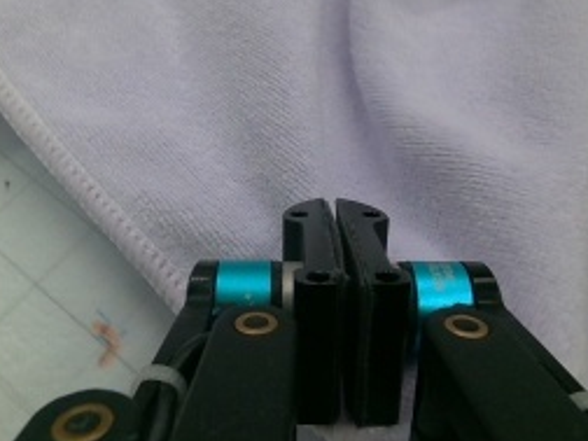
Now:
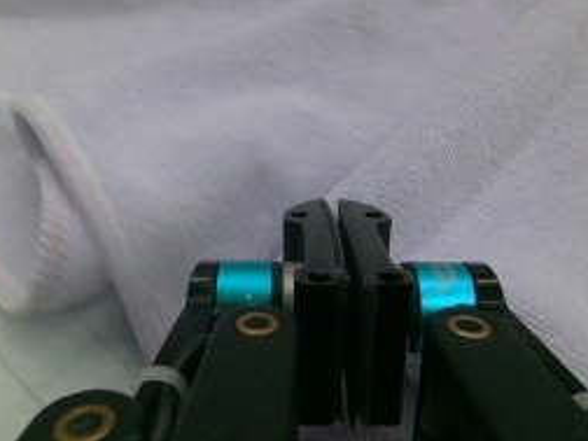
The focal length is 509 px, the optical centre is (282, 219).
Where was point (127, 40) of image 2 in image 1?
out of view
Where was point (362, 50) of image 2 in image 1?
out of view
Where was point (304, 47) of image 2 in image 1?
out of view
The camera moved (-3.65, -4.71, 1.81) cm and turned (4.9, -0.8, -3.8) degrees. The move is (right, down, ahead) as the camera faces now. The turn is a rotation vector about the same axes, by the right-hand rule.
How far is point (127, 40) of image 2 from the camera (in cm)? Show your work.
Same point in image 1: out of view, so can't triangulate
Depth ≈ 18.2 cm
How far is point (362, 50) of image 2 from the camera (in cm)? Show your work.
Same point in image 1: out of view, so can't triangulate
Depth ≈ 17.9 cm
